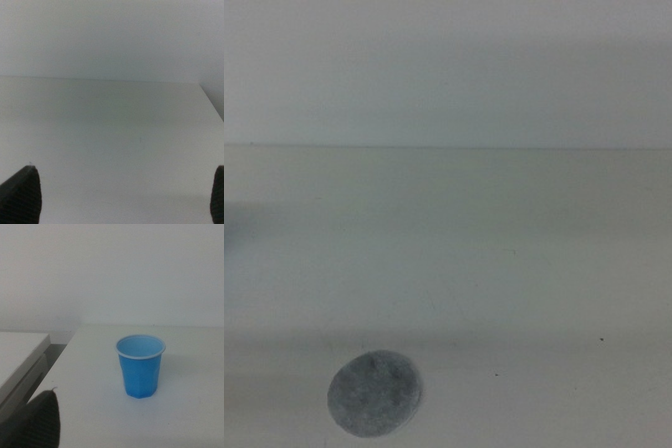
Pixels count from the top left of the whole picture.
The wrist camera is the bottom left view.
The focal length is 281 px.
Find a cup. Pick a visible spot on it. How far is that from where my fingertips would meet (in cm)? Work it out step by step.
Where the fingertips would meet: pixel (147, 405), depth: about 11.9 cm
Cup: pixel (140, 366), depth: about 37.2 cm
Ahead = object depth - fingertip depth = 37.2 - 11.9 = 25.3 cm
Right of the fingertips: about -0.2 cm
Down from the fingertips: about 1.0 cm
Straight-line distance = sqrt(ahead^2 + right^2 + down^2) = sqrt(25.3^2 + (-0.2)^2 + 1.0^2) = 25.3 cm
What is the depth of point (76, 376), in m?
0.462
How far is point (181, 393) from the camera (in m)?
0.419
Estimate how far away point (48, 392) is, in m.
0.111
